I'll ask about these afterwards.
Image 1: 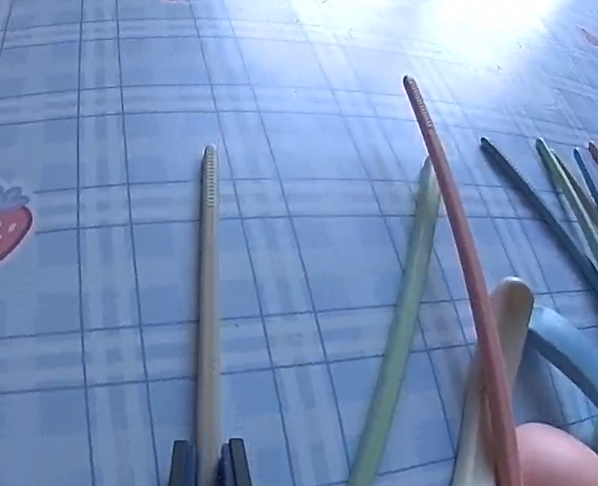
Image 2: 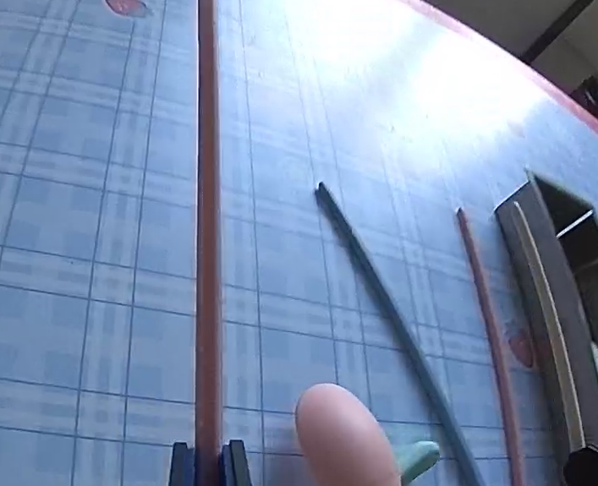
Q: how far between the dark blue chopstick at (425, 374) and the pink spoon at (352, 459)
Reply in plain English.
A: The distance separating the dark blue chopstick at (425, 374) and the pink spoon at (352, 459) is roughly 0.081 meters.
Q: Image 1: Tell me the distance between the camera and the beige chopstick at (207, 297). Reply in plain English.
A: Seen from the camera, the beige chopstick at (207, 297) lies at a depth of 0.146 meters.
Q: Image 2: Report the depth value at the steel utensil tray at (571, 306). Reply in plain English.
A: Looking through the camera, the steel utensil tray at (571, 306) is about 0.277 meters away.
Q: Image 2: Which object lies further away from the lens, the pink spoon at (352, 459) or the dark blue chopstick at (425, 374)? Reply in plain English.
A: Depth comparison of the pink spoon at (352, 459) and the dark blue chopstick at (425, 374): the farther is the dark blue chopstick.
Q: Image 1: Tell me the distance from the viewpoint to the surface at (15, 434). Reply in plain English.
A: Looking through the camera, the surface at (15, 434) is about 0.110 meters away.
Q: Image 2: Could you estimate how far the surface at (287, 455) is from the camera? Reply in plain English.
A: The surface at (287, 455) is at a depth of 0.180 meters.
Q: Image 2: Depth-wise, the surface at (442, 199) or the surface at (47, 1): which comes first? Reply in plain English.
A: Of the surface at (442, 199) and the surface at (47, 1), the one in front from the camera's view is the surface at (47, 1).
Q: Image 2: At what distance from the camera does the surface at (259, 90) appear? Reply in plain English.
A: The surface at (259, 90) is at a depth of 0.288 meters.
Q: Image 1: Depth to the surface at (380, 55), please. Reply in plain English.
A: The depth of the surface at (380, 55) is 0.244 meters.
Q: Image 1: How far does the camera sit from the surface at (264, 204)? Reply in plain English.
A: The depth of the surface at (264, 204) is 0.172 meters.
